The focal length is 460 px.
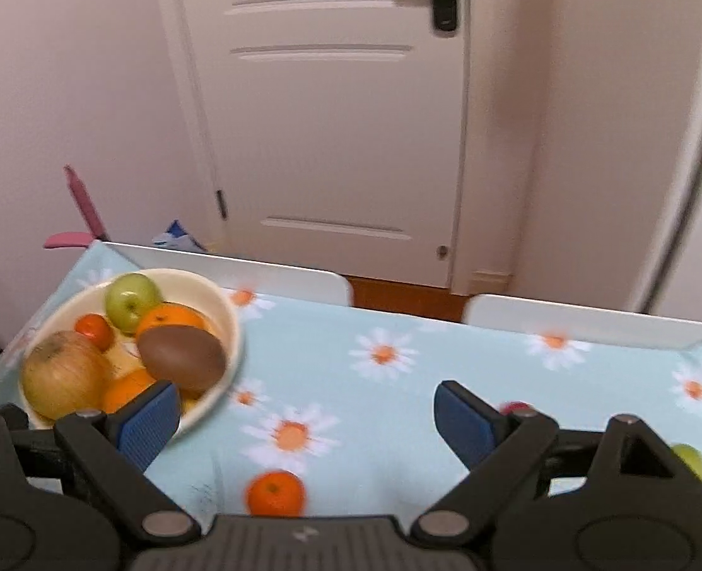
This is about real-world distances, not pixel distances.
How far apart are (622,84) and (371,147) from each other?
849 mm

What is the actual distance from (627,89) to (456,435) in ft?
1.697

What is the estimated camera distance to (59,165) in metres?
0.874

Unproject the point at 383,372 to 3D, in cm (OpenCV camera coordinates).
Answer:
(2.6, 6.9, 37.2)

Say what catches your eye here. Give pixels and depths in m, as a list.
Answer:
- desk [424, 348]: 0.387 m
- loose mandarin [275, 492]: 0.270 m

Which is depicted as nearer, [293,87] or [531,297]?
[531,297]

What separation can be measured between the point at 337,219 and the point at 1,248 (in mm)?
969

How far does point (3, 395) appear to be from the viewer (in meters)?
0.328

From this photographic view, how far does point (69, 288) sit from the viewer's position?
40.3 centimetres

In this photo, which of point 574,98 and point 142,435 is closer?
point 142,435

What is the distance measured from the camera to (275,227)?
153.2 cm

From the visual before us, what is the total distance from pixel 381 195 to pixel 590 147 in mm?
782

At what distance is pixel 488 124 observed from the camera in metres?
1.131

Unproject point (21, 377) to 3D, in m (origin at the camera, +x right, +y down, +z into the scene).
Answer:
(-0.253, 0.074, 0.295)

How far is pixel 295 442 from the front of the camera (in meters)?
0.328

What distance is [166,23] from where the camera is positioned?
43.53 inches

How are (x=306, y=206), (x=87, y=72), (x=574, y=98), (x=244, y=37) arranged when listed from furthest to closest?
(x=306, y=206)
(x=244, y=37)
(x=87, y=72)
(x=574, y=98)

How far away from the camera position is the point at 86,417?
86 millimetres
